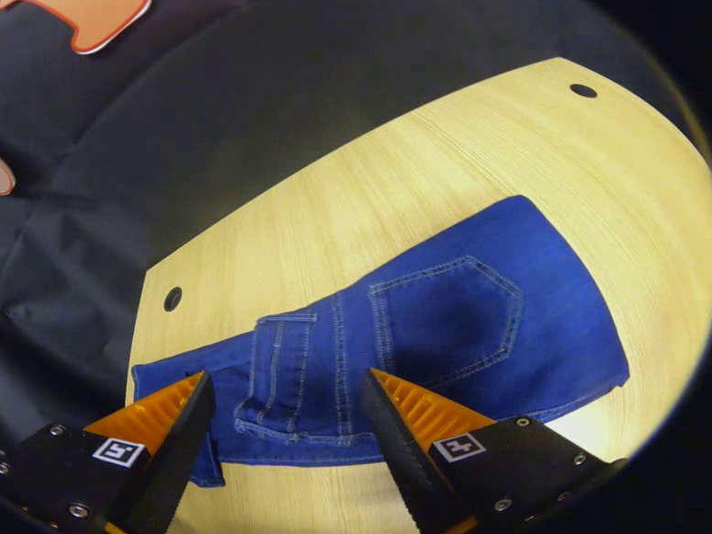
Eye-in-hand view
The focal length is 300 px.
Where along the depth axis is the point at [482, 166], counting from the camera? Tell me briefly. Roughly 12.6 in.
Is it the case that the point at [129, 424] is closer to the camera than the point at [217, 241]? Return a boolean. True
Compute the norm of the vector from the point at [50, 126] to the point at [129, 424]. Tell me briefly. About 17.5 in, straight-line.
